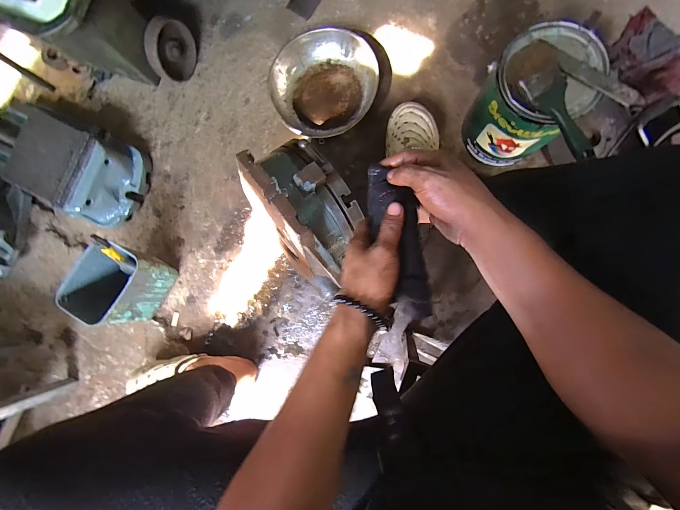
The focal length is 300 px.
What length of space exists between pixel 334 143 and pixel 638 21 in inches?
31.00

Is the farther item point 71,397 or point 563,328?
point 71,397

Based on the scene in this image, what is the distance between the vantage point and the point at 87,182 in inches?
27.48

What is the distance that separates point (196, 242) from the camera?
30.34 inches

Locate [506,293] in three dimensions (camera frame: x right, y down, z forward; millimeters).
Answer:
(156, 36, 282)

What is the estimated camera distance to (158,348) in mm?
746

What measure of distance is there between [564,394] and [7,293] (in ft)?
3.928

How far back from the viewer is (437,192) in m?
0.278

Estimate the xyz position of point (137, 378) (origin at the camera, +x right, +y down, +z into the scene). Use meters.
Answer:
(-0.455, 0.277, 0.673)

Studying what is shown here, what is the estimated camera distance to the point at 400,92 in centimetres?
74.6

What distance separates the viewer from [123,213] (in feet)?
2.549

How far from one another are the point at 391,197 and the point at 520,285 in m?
0.151

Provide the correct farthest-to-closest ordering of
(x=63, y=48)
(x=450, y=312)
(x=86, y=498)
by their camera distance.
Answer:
(x=63, y=48)
(x=450, y=312)
(x=86, y=498)

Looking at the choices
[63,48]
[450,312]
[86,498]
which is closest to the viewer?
[86,498]

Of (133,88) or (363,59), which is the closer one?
(363,59)

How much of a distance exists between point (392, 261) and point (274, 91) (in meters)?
0.631

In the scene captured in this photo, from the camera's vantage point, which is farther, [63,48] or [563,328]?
[63,48]

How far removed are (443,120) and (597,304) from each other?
609 mm

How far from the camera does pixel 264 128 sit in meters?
0.771

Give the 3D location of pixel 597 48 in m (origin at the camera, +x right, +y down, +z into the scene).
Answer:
(0.418, -0.335, 0.486)

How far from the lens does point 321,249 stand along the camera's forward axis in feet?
1.406

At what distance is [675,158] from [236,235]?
30.35 inches

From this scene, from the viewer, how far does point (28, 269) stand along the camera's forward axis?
2.640 ft
